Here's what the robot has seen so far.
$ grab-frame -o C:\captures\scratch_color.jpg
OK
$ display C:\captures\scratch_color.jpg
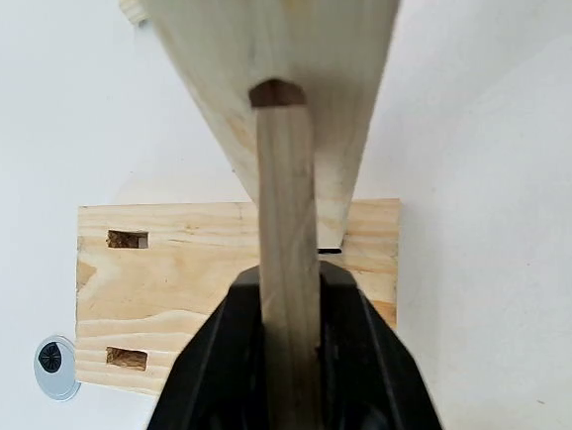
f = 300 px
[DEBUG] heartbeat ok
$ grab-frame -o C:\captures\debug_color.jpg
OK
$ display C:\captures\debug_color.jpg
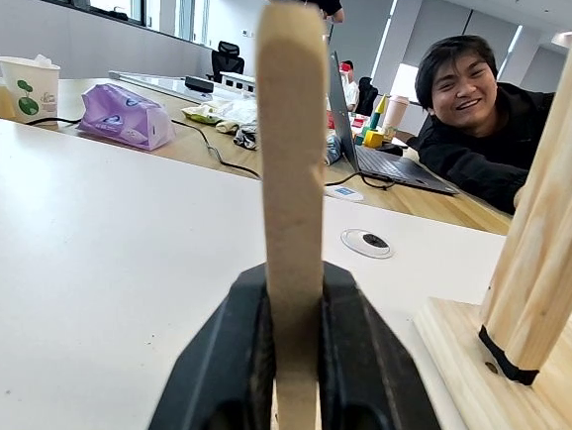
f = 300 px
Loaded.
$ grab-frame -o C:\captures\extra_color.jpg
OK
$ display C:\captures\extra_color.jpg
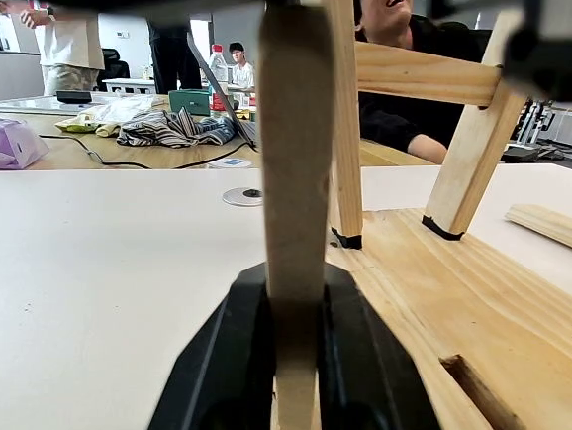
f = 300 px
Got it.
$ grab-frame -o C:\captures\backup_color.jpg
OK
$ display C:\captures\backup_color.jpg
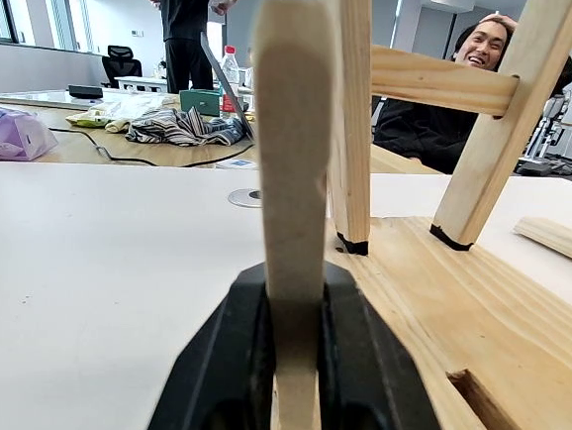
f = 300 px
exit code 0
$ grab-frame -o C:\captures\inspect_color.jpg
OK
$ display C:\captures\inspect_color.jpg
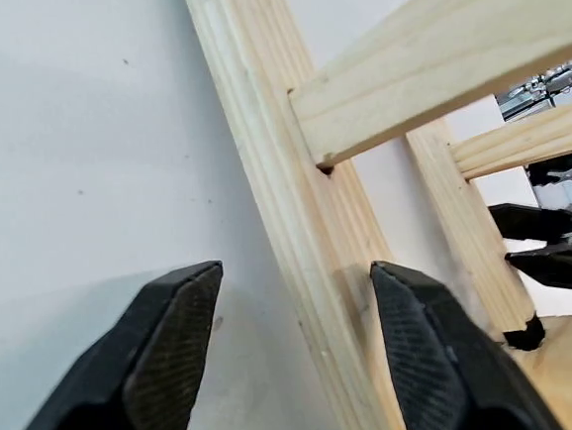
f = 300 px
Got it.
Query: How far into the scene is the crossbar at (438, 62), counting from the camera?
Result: ~7.7 centimetres
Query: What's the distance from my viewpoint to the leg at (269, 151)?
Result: ~9.8 centimetres
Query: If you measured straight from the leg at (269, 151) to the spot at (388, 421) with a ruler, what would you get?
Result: ~8.6 centimetres
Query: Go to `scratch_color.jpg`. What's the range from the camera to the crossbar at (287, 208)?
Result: ~6.0 centimetres
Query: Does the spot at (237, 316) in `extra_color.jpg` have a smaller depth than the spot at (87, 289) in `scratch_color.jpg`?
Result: Yes
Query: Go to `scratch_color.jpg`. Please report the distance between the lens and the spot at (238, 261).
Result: ~15.2 centimetres
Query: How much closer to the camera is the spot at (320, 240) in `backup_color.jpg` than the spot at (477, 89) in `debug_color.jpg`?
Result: 79.5 centimetres
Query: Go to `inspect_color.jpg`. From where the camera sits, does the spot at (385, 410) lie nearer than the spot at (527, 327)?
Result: Yes
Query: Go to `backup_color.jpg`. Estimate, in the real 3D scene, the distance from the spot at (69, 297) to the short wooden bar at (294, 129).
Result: ~18.4 centimetres
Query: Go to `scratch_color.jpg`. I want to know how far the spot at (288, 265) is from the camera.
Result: ~6.0 centimetres
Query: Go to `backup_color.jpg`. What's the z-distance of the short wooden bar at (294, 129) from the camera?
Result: ~5.7 centimetres
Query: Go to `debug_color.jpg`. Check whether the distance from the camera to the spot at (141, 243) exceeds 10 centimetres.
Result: Yes
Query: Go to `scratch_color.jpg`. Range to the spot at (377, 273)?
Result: ~14.6 centimetres
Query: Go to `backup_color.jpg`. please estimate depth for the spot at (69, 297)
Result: ~17.3 centimetres
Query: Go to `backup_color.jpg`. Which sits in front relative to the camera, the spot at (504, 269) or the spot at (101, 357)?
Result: The spot at (101, 357)
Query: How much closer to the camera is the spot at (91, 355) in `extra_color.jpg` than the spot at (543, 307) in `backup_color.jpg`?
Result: 2.8 centimetres
